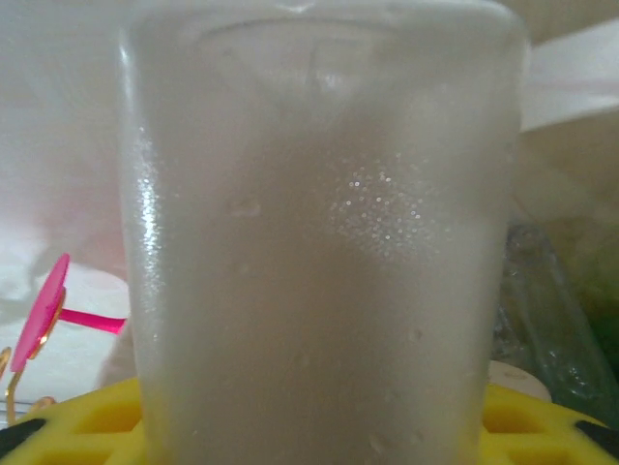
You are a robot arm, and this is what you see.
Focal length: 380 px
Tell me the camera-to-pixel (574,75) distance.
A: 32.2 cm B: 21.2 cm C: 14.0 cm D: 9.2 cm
D
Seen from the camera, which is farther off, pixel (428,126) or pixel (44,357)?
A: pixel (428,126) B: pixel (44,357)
B
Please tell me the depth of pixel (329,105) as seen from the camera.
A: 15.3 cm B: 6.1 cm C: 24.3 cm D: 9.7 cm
B
